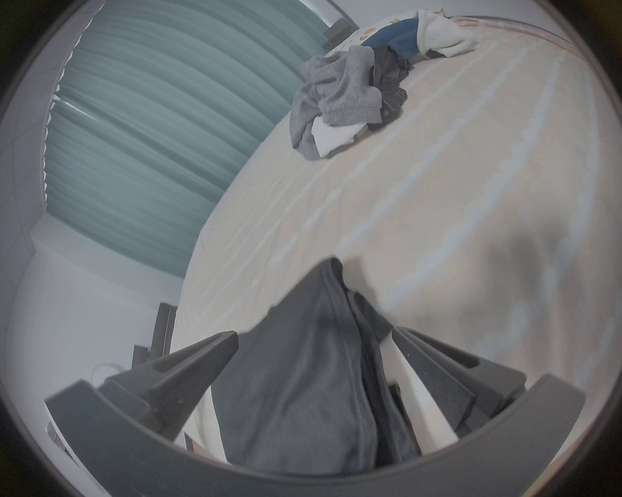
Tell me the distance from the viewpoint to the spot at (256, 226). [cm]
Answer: ~37.7 centimeters
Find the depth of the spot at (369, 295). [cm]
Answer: ~13.9 centimeters
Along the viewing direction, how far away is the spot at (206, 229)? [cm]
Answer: ~111.1 centimeters
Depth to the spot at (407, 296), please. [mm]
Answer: ~116 millimeters
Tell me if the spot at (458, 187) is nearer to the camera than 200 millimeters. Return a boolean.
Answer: True
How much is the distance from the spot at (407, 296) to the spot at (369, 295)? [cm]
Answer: ~3.3 centimeters
